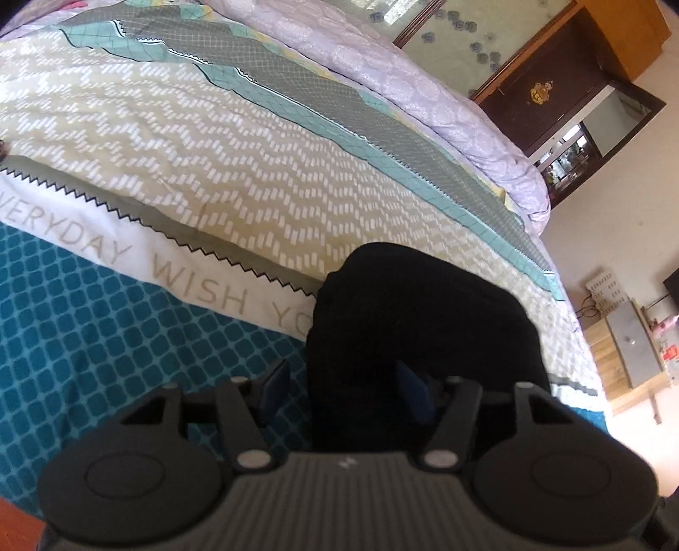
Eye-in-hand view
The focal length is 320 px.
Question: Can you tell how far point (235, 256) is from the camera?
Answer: About 214 millimeters.

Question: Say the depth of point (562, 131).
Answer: Point (562, 131) sits about 2212 millimeters away.

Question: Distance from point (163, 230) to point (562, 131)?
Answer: I get 3329 millimeters.

